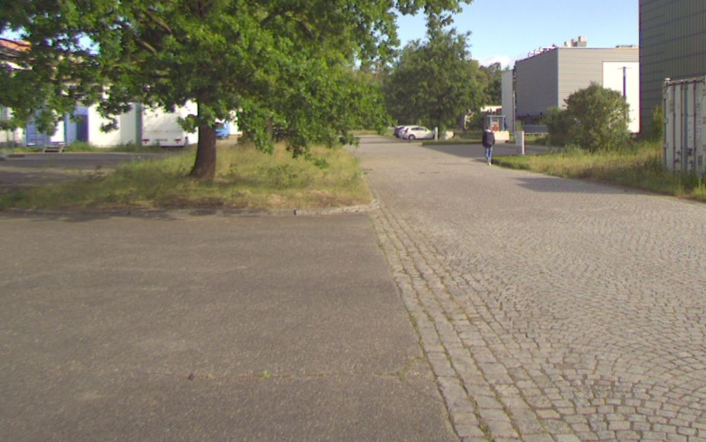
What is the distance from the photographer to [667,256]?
8.37 m

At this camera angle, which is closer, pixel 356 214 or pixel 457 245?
pixel 457 245

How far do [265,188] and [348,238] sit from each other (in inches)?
195

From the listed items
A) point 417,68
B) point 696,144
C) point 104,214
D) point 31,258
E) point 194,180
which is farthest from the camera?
point 417,68

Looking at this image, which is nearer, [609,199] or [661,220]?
[661,220]

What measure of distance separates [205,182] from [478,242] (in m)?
7.70

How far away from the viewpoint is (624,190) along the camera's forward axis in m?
16.5

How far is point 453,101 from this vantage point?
67487 mm

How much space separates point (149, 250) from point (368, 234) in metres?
3.00

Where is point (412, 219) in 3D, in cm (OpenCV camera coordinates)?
(103, -3, 1274)

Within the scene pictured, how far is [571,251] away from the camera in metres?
9.02

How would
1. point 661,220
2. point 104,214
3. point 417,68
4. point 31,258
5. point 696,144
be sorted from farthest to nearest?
point 417,68 > point 696,144 > point 104,214 > point 661,220 > point 31,258

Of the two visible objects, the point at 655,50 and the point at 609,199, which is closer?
the point at 609,199

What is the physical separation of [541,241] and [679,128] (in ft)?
35.6

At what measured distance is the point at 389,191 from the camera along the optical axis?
18566 millimetres

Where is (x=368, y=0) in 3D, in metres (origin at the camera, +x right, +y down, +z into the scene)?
(0.29, -3.69, 12.78)

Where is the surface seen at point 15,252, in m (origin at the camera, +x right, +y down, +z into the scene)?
(-4.02, 0.34, 9.39)

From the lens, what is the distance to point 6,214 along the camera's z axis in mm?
13713

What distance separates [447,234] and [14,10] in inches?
302

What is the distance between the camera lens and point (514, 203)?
47.3 ft

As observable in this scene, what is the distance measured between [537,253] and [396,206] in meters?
6.32

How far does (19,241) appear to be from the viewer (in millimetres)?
10426

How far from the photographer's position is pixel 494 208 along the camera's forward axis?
1367cm
